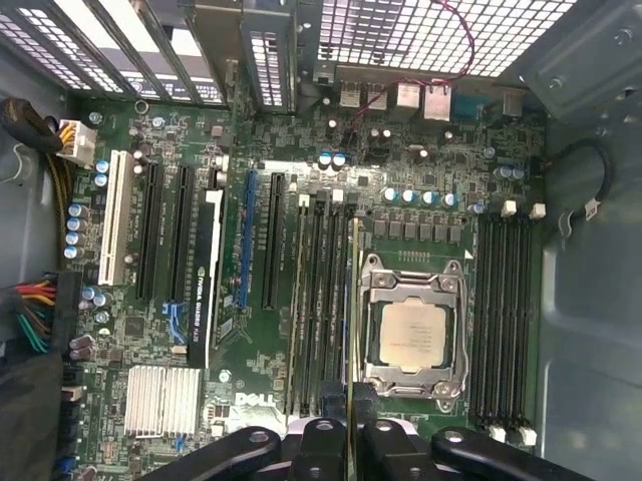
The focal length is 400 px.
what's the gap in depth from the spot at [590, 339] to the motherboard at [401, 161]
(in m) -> 0.044
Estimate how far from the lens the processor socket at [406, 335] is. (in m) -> 0.260
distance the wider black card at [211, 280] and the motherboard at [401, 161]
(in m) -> 0.155
